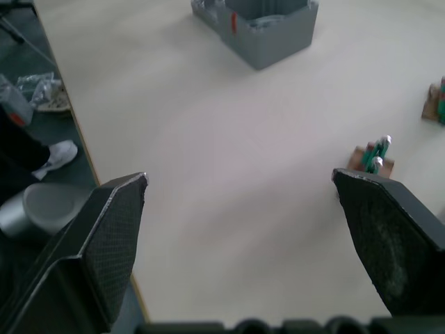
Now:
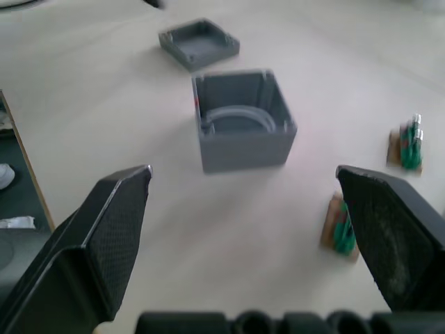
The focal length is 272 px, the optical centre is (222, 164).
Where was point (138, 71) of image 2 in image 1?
[171, 39]
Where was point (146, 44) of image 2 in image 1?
[179, 13]
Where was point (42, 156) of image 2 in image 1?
[88, 119]
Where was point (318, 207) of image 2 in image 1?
[339, 162]
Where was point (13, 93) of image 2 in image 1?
[65, 67]
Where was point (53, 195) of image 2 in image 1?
[96, 152]
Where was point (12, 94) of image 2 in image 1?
[64, 68]
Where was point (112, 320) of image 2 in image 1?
on the gripper
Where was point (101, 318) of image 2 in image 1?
on the gripper
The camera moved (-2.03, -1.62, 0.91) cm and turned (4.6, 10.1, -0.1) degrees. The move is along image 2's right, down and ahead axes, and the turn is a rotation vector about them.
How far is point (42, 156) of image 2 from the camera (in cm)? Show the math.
Same point in image 1: (88, 119)
Lens distortion: small
With the camera's turn undone = (88, 119) rotated by (-4.6, -10.1, 0.1) degrees = (24, 137)
Disparity in y = 137 - 156 = -19 px
Pixels from centre = 137 - 164 = -27 px
Depth = (focal length * move down - pixels from centre * move ahead) / disparity = (272 * (-1.62) - (-27) * 0.91) / (-19) = (-440.64 - (-24.57)) / (-19) = -416.07 / (-19) = 21.9 cm
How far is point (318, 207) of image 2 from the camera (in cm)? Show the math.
Same point in image 1: (339, 162)
Lens distortion: small
With the camera's turn undone = (339, 162) rotated by (-4.6, -10.1, 0.1) degrees = (286, 184)
Disparity in x = 286 - 318 = -32 px
Pixels from centre = 286 - 222 = 64 px
Depth = (focal length * move right - pixels from centre * move ahead) / disparity = (272 * (-2.03) - 64 * 0.91) / (-32) = (-552.16 - 58.24) / (-32) = -610.4 / (-32) = 19.1 cm
